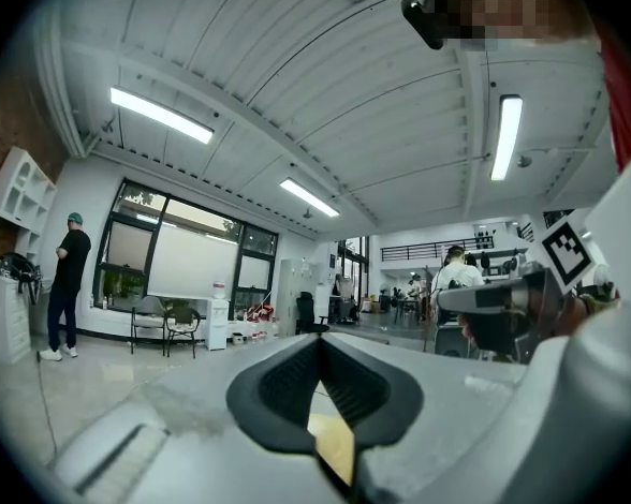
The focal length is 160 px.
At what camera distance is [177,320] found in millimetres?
1888

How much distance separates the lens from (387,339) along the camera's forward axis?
9.602ft

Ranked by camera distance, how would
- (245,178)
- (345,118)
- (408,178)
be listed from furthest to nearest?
(245,178) → (408,178) → (345,118)

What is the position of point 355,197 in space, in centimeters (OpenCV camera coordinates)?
(71.5, -96.3, 274.9)

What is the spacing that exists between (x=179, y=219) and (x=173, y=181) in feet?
2.242

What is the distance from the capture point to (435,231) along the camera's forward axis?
243.61 inches

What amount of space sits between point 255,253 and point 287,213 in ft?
3.788

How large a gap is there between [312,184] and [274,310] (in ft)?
9.088

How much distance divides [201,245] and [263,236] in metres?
1.418

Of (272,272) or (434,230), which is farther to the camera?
(434,230)

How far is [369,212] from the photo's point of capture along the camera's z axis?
3.191 meters

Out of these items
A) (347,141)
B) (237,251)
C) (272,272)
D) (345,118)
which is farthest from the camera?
(272,272)

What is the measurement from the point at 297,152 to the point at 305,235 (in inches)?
107.23

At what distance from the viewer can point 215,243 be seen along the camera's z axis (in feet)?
9.541

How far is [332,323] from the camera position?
13.467ft

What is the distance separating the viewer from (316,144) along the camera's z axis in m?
1.702

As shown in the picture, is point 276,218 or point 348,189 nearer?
point 348,189

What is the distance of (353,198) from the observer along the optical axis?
8.849ft

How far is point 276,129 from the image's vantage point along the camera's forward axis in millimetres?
1476

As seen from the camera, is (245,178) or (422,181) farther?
(245,178)

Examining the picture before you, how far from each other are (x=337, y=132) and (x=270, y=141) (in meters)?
0.719

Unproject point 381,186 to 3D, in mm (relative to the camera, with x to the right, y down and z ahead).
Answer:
(1036, -1036, 2337)

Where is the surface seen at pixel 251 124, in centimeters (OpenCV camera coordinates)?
(-60.8, -122.0, 125.1)
